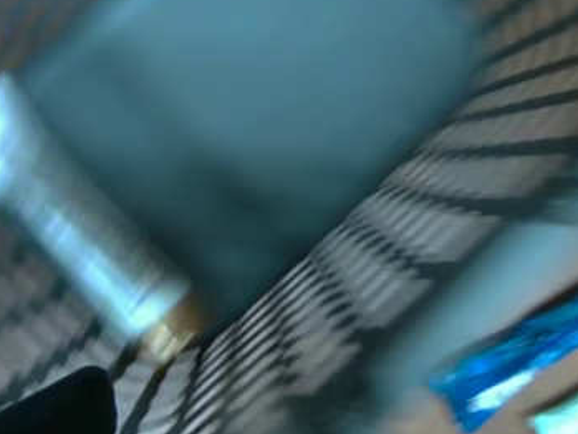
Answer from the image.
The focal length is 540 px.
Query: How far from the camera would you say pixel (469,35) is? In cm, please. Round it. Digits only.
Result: 40
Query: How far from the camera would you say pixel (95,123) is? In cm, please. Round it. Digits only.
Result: 41
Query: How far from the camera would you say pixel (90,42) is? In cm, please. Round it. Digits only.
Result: 41
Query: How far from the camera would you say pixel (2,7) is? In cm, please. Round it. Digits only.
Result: 34
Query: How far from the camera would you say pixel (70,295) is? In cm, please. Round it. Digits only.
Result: 40
